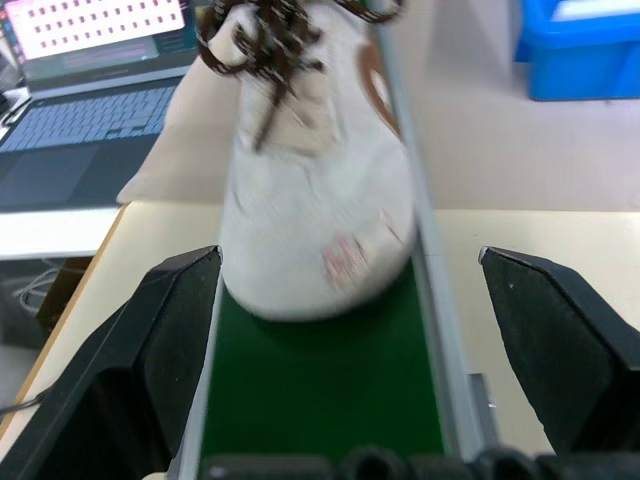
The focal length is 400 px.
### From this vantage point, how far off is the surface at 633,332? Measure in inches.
2.5 in or so.

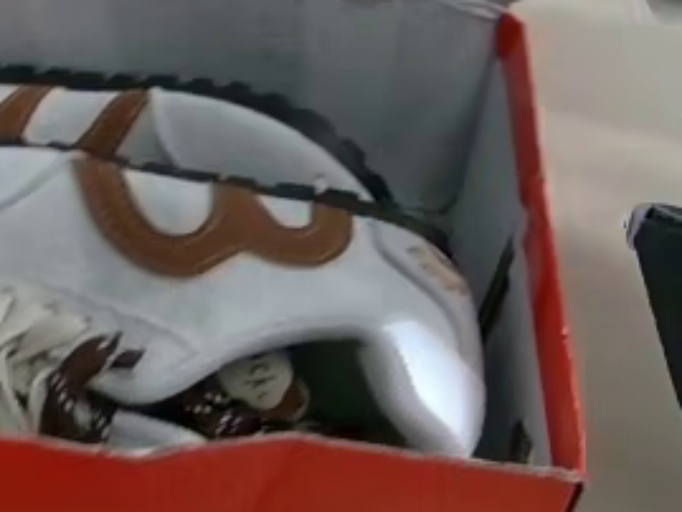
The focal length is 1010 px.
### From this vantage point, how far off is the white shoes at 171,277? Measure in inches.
8.0 in or so.

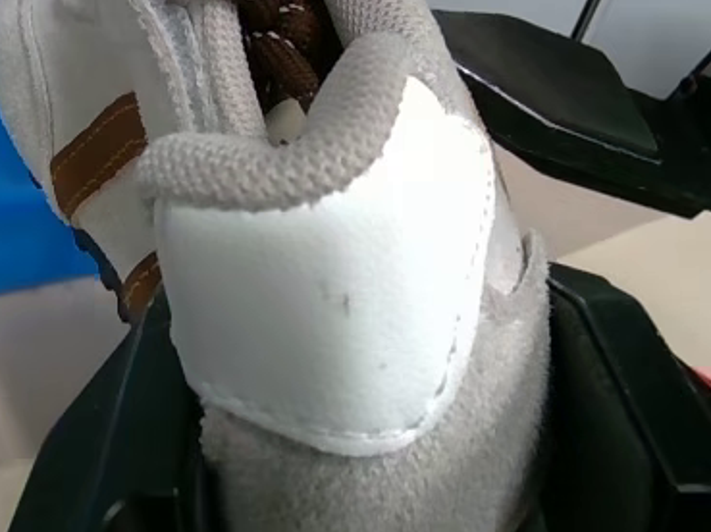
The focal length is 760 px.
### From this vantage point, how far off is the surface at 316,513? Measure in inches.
2.5 in or so.

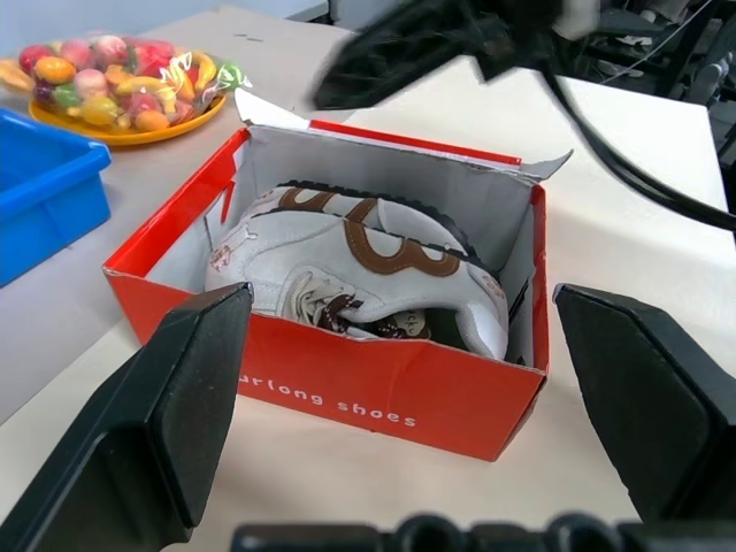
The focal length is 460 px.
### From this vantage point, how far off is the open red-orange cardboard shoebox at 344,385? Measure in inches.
8.4 in or so.

